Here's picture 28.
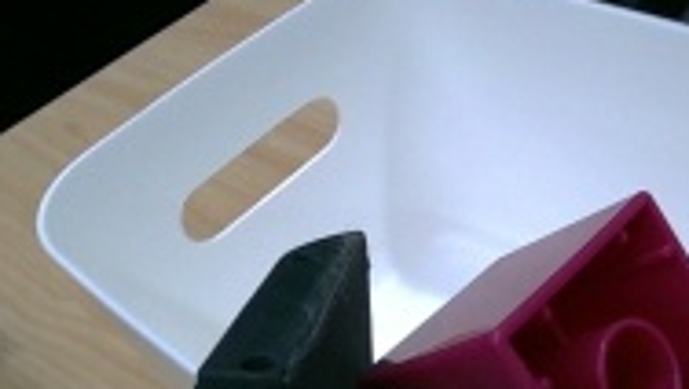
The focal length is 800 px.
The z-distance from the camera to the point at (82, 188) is twenty-eight centimetres.
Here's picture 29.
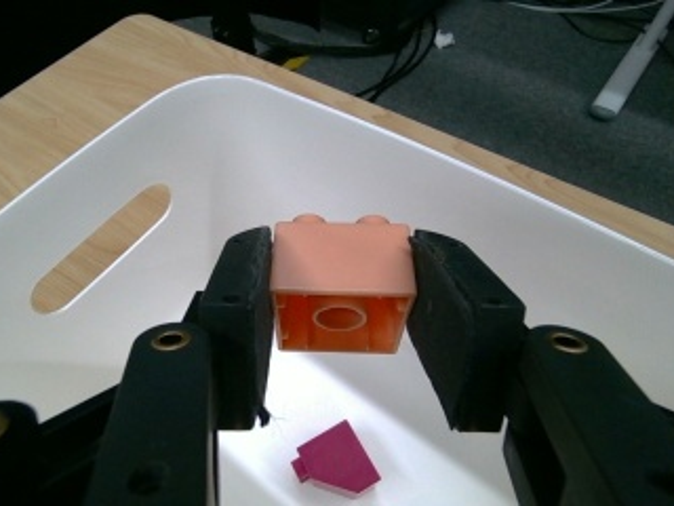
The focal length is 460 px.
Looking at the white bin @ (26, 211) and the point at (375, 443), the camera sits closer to the white bin @ (26, 211).
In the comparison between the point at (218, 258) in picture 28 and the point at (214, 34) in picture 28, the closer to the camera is the point at (218, 258) in picture 28.
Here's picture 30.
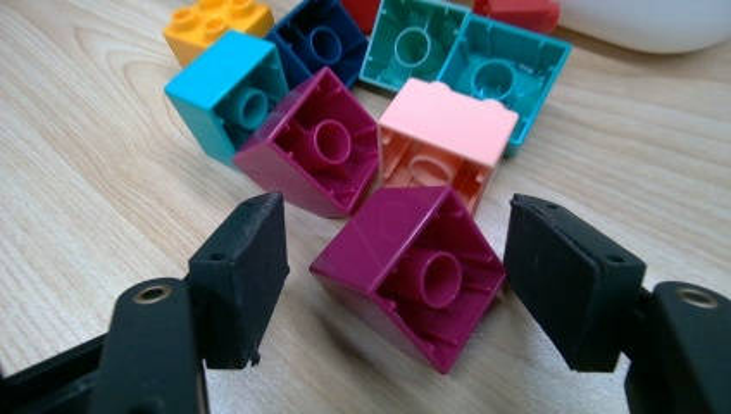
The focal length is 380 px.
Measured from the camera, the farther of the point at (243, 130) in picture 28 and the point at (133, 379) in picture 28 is the point at (133, 379) in picture 28.
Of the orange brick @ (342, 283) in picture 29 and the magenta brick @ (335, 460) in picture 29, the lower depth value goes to the orange brick.
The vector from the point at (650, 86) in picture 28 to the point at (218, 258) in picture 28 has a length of eighteen centimetres.
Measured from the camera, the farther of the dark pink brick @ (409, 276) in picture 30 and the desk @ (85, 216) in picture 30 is the desk.
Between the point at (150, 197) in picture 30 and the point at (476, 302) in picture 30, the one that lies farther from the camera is the point at (150, 197) in picture 30.
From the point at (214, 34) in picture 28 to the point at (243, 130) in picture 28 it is thirty-four centimetres.
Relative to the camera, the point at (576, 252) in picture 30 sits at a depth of seven centimetres.
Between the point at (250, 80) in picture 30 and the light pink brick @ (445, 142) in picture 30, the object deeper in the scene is the point at (250, 80) in picture 30.
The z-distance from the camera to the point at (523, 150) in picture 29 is one hundred thirty-one centimetres.
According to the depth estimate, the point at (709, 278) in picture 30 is ten centimetres from the camera.
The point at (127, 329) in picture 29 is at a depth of twenty-five centimetres.
